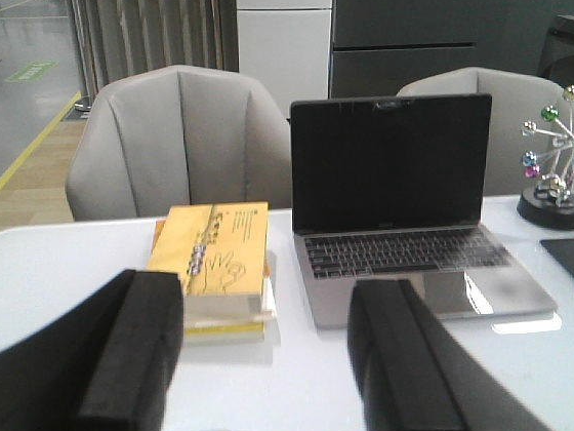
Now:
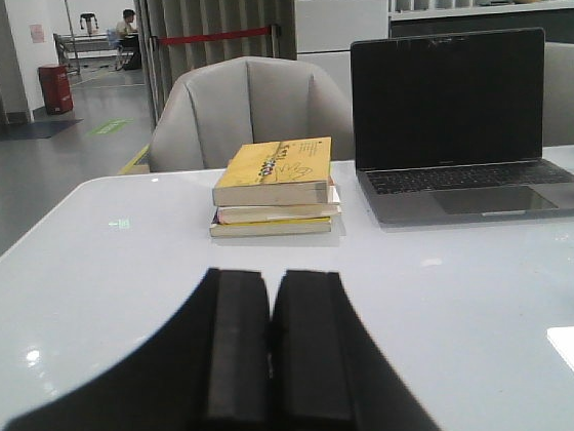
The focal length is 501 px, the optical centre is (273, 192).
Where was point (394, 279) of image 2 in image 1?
[327, 428]
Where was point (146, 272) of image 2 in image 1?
hidden
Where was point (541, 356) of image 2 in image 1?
out of view
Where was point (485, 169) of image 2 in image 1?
[423, 239]
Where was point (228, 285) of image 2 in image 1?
on the gripper
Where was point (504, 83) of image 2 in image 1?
[448, 149]
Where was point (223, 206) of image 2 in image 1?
hidden
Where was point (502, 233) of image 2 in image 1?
hidden
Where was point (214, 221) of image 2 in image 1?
hidden
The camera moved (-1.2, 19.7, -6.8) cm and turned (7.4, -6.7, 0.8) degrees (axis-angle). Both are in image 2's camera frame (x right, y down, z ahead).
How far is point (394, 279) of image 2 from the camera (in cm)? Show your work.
Match in image 1: (327, 428)
Lens distortion: small
Corrected for the turn = (327, 428) rotated by (-7.4, 6.7, -0.8) degrees = (398, 518)
Disparity in y = 518 - 279 = 239 px
Pixels from centre = 518 - 192 = 326 px
Depth = (focal length * move down - pixels from centre * move ahead) / disparity = (501 * 19.7 - 326 * (-6.8)) / 239 = (9869.7 - (-2216.8)) / 239 = 12086.5 / 239 = 50.6 cm
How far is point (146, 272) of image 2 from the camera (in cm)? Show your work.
Match in image 1: hidden, so can't triangulate
Estimated depth: about 56.4 cm
